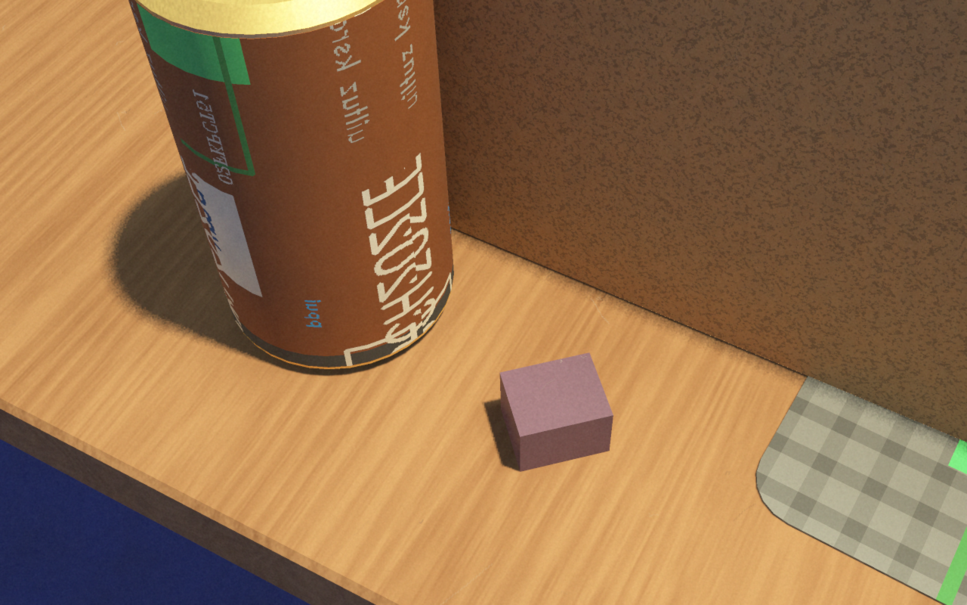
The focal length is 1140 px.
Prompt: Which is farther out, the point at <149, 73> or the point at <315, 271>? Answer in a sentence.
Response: It's the point at <149, 73>.

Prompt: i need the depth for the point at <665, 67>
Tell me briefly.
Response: Around 25.9 cm.

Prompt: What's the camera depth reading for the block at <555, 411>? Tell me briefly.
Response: Maybe 28.6 cm.

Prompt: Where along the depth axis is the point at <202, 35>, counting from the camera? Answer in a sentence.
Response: I'd say 22.6 cm.

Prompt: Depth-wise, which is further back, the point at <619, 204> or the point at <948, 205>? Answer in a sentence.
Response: I think the point at <619, 204>.

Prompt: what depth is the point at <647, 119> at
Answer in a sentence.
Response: That's 27.4 cm.

